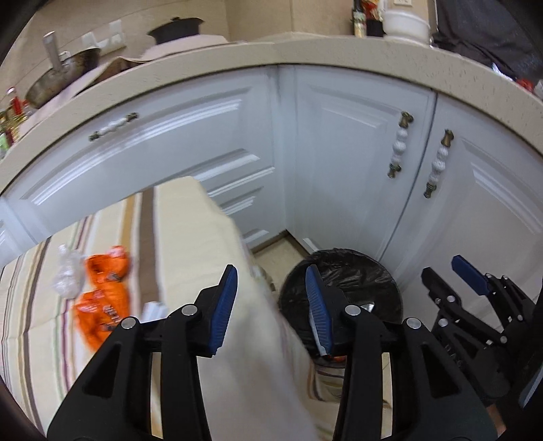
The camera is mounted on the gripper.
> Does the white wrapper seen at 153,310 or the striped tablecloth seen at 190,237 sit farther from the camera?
The striped tablecloth.
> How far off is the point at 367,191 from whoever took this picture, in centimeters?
40.5cm.
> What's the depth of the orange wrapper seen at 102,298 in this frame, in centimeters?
13.6cm.
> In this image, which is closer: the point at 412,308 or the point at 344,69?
The point at 344,69.
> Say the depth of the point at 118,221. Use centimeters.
26.0cm.
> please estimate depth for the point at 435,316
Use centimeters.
33.5cm.
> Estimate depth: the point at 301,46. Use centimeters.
32.0cm.
